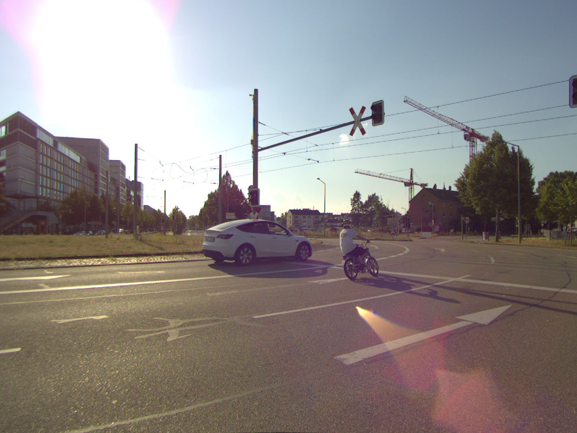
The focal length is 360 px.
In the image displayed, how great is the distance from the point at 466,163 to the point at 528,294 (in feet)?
128

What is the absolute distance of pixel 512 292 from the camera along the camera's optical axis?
8011mm

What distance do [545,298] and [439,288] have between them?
6.51 feet

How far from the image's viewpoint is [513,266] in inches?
512

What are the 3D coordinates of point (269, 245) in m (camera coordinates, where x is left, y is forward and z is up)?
(0.71, 13.31, -1.07)

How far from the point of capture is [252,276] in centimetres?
959

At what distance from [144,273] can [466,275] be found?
30.0ft

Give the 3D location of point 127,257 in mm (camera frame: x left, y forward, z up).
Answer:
(6015, 13125, -1467)

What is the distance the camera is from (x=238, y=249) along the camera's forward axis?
12488 mm

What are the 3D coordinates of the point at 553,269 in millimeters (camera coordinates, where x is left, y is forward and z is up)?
(-9074, 12358, -1755)

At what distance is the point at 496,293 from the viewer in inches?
307

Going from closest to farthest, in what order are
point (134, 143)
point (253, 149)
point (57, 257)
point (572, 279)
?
point (572, 279) < point (57, 257) < point (253, 149) < point (134, 143)

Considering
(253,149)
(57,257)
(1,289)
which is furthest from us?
(253,149)

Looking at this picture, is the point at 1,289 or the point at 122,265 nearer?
the point at 1,289

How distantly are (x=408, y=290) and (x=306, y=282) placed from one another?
237 centimetres

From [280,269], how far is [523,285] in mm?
6525

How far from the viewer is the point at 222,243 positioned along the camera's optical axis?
1191 centimetres

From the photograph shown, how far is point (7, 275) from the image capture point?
9211 millimetres

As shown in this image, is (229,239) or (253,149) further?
(253,149)

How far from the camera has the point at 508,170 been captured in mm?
38013

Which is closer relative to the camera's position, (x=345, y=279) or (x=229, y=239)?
(x=345, y=279)

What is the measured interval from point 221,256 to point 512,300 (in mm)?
8281

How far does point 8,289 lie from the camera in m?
7.41
